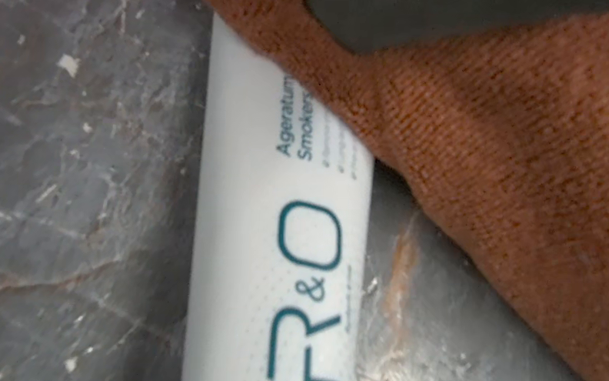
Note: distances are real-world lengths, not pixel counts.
> Tell me the distance between the spot at (169, 362) and the spot at (125, 28).
About 71 millimetres, straight-line.
> 200 millimetres — is the spot at (368, 315) closer than that to the camera?
Yes
> What's the distance to the spot at (125, 28) from the camera position?
It's about 117 millimetres away.
